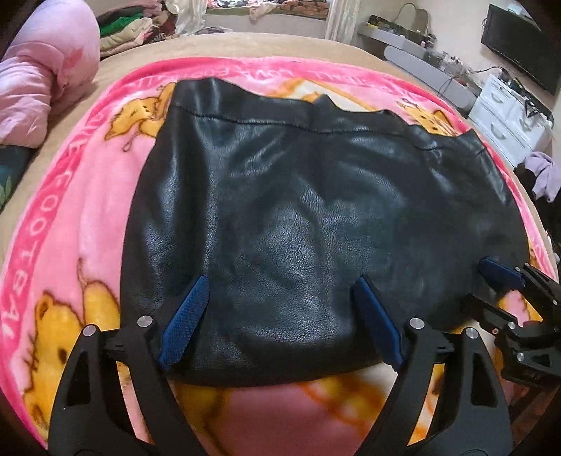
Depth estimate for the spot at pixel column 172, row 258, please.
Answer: Roughly 11 cm.
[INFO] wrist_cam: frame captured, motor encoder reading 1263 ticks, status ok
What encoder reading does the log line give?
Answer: 1263 ticks
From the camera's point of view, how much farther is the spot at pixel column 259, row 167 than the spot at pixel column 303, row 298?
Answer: Roughly 4 cm.
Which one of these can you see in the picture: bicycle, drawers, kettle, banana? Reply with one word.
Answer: Drawers
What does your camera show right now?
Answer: A shiny black piece of fabric or clothing lies spread on a pink and yellow patterned cloth, with black and blue gripper parts in the foreground and a cluttered room behind.
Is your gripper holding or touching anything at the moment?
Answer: The blue-tipped fingers are at the lower edge of the black fabric and appear to be touching it.
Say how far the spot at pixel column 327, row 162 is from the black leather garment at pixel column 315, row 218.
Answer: Roughly 5 cm.
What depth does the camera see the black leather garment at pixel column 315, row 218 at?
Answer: Roughly 13 cm.
